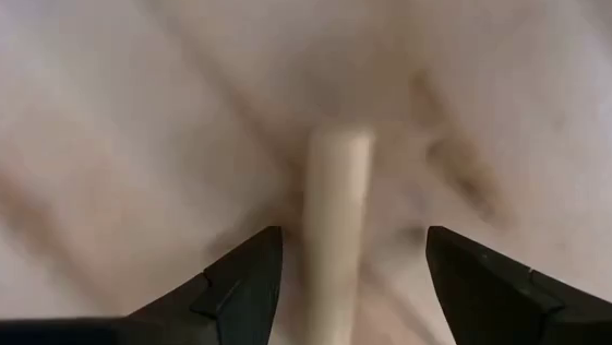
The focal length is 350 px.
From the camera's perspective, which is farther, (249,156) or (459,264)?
(249,156)

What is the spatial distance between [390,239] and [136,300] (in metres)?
0.092

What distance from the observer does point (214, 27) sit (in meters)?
0.103

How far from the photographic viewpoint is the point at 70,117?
0.112 m

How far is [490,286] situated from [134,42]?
113mm

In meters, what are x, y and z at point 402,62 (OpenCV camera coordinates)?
(0.028, -0.032, 0.102)

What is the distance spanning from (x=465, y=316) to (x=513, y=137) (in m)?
0.057

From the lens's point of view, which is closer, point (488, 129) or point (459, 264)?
point (459, 264)

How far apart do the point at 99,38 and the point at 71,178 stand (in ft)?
0.148

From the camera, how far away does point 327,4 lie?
0.325 ft

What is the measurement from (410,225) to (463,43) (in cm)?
5.8

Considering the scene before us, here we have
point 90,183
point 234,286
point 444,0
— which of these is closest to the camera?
point 234,286

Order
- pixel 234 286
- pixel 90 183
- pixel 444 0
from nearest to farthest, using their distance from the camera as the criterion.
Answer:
pixel 234 286
pixel 444 0
pixel 90 183

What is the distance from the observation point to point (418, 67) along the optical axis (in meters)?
0.102

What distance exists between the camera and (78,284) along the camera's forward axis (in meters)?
0.128

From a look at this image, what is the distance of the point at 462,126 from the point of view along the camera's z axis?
0.105m

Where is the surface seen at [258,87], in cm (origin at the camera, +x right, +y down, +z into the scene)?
(-1.4, -2.5, 10.6)

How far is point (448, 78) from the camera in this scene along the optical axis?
102 millimetres

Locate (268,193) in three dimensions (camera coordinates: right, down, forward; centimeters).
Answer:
(-1.2, 0.7, 11.4)

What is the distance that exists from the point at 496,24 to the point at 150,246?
0.128 meters

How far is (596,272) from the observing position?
115 millimetres

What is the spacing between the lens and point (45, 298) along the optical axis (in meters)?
0.130

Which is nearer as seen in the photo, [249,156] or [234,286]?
[234,286]
